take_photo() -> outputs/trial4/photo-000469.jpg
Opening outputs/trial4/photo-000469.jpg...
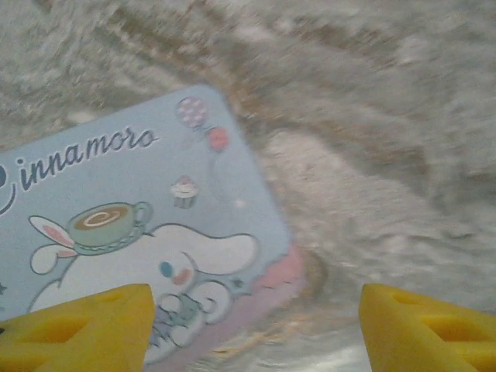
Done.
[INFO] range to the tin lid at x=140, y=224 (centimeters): 14.9
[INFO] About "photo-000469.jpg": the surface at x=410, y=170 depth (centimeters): 29.2
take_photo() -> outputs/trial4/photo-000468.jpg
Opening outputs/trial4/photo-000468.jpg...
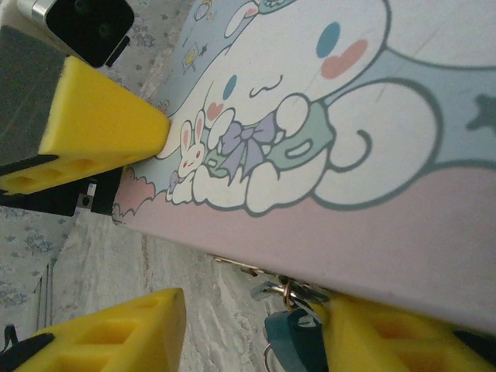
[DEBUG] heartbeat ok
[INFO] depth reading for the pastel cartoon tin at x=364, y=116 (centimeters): 4.2
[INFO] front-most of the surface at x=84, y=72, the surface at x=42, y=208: surface at x=84, y=72
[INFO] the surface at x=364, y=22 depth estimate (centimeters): 4.9
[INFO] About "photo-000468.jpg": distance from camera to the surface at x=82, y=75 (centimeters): 9.8
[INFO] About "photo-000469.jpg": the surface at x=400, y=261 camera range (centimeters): 27.3
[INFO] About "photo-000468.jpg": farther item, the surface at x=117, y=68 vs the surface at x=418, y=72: surface at x=117, y=68
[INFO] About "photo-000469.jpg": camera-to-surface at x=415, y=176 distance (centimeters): 29.2
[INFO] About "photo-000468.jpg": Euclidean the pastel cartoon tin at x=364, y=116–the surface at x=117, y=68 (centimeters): 65.2
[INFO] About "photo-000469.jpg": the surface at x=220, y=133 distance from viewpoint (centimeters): 16.7
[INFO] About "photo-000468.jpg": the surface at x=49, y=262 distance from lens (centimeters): 60.9
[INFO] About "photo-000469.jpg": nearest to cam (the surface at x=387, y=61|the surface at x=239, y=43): surface at x=239, y=43
